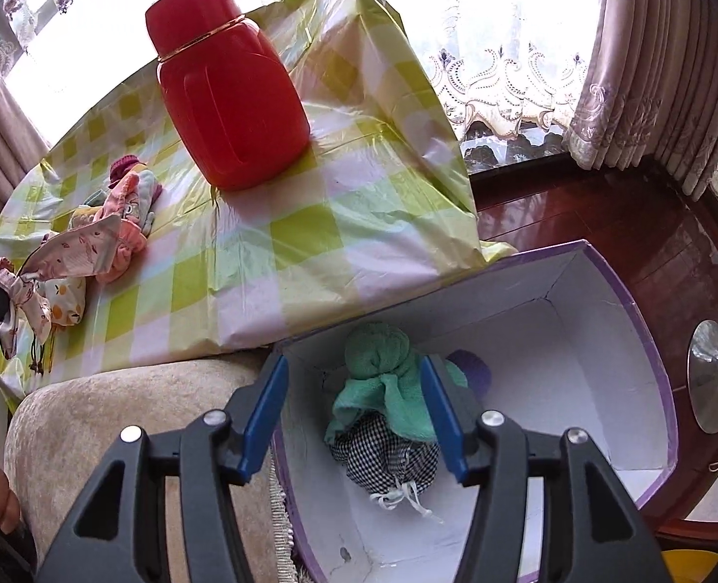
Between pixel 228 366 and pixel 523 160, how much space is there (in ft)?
3.775

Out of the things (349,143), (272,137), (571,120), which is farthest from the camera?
(571,120)

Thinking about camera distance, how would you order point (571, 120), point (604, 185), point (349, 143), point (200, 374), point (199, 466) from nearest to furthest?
1. point (199, 466)
2. point (200, 374)
3. point (349, 143)
4. point (571, 120)
5. point (604, 185)

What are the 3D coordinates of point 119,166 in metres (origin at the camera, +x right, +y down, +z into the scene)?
(-0.432, -0.223, 0.382)

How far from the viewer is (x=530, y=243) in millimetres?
858

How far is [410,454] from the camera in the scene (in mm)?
228

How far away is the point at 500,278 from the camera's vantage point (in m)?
0.245

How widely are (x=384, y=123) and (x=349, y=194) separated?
11.4cm

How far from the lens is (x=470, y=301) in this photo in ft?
0.892

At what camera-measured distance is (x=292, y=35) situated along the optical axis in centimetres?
38.4

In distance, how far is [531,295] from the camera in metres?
0.302

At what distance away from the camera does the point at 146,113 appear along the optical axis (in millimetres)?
449

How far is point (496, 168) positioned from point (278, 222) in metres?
0.961

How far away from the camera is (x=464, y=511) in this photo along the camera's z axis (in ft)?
0.773

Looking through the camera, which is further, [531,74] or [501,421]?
[531,74]

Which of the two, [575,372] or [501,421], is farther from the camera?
[575,372]

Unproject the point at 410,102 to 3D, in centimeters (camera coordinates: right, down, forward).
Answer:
(4.8, -17.3, 23.7)

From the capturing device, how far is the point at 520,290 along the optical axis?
280 mm

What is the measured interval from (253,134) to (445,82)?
754 mm

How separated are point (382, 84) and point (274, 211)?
0.548ft

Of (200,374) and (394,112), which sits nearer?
(200,374)

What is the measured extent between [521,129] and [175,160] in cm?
124.2

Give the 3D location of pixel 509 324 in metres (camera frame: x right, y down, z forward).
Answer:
(0.171, 0.038, 0.313)
